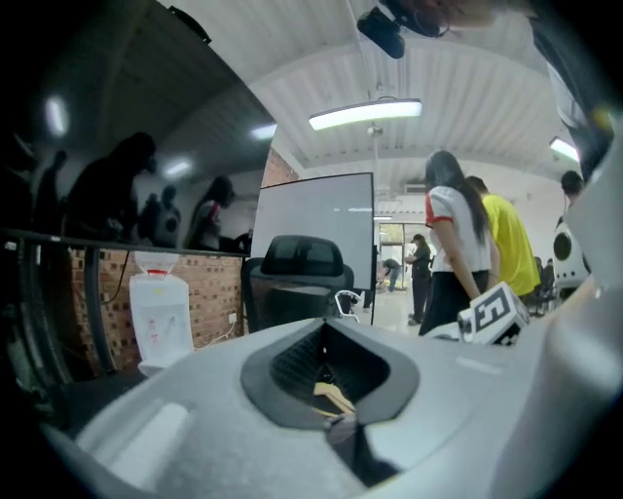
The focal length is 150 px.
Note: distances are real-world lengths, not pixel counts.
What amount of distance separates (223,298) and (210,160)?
1172 mm

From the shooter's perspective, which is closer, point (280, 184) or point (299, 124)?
point (280, 184)

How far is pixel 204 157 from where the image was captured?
336mm

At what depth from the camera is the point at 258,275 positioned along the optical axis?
543 millimetres

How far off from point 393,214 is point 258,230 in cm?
527.0

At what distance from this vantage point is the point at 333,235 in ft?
3.391

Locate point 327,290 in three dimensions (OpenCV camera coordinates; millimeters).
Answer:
(43, 178, 601)

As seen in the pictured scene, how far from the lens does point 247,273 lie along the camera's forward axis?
53.7 cm

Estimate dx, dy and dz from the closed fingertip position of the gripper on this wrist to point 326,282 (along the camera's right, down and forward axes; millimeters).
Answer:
(31, 90, 507)

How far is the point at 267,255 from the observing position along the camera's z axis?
0.530 meters

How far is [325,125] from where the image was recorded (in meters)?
1.308

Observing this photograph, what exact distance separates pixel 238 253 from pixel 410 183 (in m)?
3.808

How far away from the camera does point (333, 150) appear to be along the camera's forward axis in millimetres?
2274

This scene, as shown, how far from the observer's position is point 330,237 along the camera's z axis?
103.9 cm

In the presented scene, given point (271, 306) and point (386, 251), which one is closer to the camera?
point (271, 306)

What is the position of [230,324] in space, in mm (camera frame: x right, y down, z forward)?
(-819, 710, 1175)

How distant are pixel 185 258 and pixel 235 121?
950 millimetres

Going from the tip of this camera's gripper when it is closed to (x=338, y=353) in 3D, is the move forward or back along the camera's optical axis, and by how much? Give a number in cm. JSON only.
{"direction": "back", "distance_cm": 2.2}

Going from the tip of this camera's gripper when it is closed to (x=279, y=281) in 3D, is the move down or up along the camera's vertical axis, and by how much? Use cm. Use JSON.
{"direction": "down", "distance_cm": 7.5}

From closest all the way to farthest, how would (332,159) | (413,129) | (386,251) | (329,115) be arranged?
1. (329,115)
2. (413,129)
3. (332,159)
4. (386,251)

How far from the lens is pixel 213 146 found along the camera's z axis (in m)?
0.353

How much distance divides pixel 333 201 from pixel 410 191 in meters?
2.759

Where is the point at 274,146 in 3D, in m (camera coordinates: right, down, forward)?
(-0.576, -1.387, 1.725)

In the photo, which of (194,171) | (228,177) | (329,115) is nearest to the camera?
(194,171)

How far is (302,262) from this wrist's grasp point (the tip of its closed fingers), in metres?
0.477

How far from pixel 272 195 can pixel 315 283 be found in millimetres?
1007
